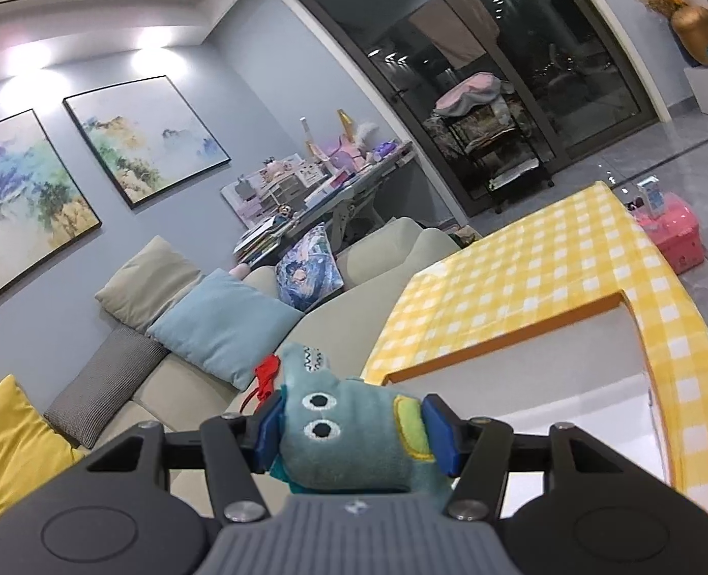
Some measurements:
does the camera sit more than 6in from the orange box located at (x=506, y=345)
Yep.

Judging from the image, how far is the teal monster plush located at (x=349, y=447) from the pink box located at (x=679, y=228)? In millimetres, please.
1149mm.

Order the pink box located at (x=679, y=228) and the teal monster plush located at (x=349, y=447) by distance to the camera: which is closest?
The teal monster plush.

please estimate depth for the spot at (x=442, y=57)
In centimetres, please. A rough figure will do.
220cm.

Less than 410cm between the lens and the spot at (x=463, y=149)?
Yep.

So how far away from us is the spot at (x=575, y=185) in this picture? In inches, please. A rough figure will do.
75in.

